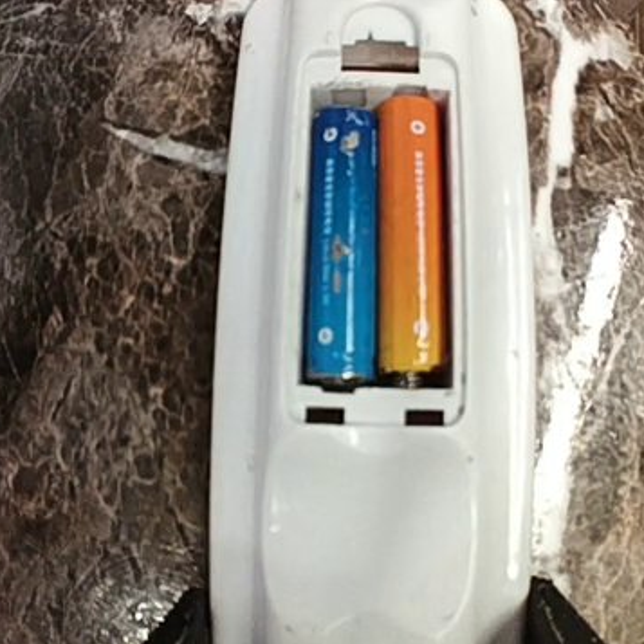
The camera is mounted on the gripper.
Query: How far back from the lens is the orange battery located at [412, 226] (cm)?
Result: 8.9
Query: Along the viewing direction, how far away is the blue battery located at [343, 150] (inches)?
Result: 3.6
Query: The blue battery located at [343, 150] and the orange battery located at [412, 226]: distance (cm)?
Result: 1.6
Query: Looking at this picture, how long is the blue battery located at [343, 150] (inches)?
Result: 1.6
